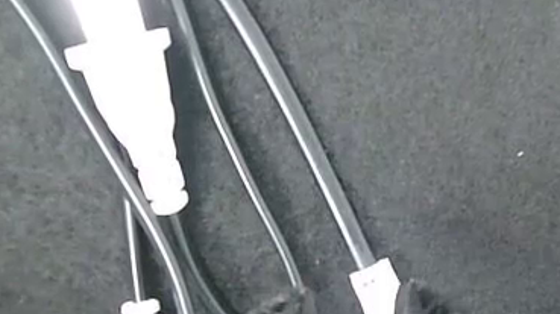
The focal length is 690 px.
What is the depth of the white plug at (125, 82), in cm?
14.3
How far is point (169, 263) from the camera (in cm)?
15.7
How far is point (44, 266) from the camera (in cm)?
15.9
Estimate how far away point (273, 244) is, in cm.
15.9
